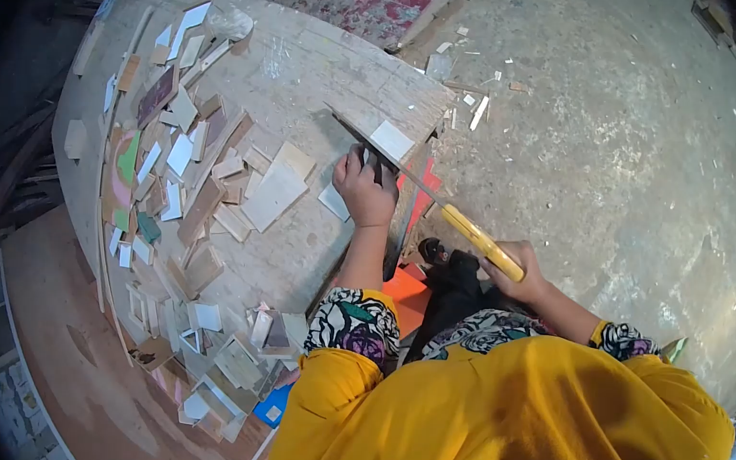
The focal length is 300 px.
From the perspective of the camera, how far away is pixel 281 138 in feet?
1.73

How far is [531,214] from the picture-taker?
42.26 inches

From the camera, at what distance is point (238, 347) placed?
1.884ft

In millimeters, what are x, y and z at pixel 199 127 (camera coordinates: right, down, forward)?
(-388, -233, 560)

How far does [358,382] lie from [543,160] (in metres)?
1.12

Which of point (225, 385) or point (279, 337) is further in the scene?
point (225, 385)

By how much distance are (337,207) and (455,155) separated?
78.7 centimetres

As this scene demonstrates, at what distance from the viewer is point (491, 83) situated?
1033mm

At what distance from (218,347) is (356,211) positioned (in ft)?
1.67

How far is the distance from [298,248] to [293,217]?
0.191ft

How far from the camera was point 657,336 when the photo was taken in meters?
0.94

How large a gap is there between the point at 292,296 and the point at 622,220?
1349 millimetres

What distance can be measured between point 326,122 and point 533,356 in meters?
0.48

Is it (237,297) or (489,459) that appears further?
(237,297)

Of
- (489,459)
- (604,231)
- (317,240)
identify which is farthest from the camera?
(604,231)

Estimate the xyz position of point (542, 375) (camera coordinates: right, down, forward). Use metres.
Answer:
(0.155, 0.132, 0.209)

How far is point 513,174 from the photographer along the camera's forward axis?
1.08 m

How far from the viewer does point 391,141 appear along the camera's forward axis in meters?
0.47

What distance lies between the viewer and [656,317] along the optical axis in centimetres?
92.5

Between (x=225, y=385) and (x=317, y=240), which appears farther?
(x=225, y=385)

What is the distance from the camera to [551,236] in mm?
1057

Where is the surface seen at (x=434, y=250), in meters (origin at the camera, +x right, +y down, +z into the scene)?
(0.271, 0.084, 1.180)

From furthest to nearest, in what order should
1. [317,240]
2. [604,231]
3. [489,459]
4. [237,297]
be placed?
1. [604,231]
2. [237,297]
3. [317,240]
4. [489,459]
